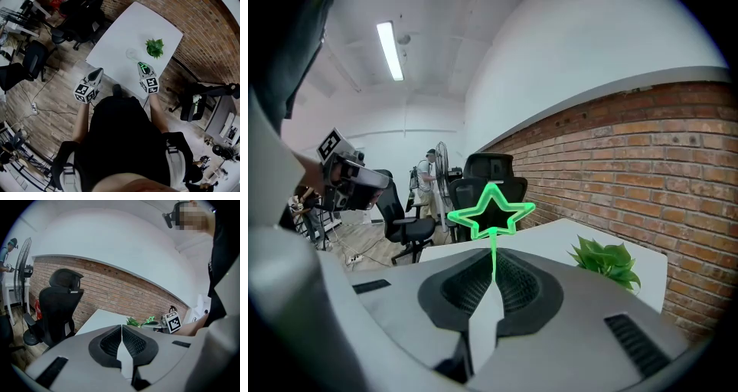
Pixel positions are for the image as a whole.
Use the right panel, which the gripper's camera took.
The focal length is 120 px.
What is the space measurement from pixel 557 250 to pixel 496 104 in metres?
1.470

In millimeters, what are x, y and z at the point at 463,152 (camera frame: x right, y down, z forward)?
(-781, -1101, 2917)

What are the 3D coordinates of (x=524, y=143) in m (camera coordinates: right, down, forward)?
(0.291, -0.468, 0.997)

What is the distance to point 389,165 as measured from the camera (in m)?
2.188

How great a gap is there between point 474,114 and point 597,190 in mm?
2201

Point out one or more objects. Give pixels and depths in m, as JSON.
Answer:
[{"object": "fan", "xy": [438, 172], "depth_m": 1.183}, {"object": "green star stick", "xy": [491, 211], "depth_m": 0.802}]

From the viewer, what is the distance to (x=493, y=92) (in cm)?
116.6

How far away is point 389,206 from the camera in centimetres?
105.5

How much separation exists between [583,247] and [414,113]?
11.892 ft

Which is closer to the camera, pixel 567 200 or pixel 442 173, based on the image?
pixel 567 200

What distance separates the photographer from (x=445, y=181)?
1208 mm

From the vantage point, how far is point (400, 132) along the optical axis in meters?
2.160

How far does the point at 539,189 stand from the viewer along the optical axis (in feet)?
2.930

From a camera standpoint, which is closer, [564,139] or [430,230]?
[564,139]

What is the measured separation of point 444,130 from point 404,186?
1723 millimetres

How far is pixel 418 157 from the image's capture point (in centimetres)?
246.5

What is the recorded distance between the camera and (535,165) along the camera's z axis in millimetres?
906
